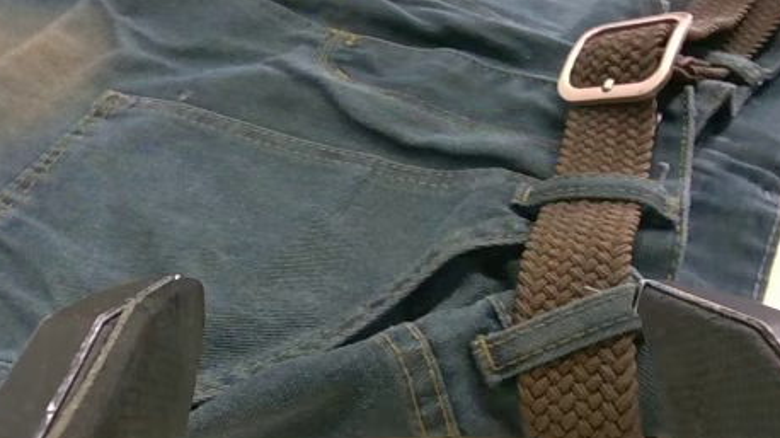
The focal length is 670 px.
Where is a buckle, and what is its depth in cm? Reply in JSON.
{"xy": [610, 94], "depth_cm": 26.1}
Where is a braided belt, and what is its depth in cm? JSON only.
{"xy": [579, 401], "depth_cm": 18.1}
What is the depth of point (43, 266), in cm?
25.8
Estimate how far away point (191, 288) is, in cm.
9.1
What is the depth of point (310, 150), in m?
0.294
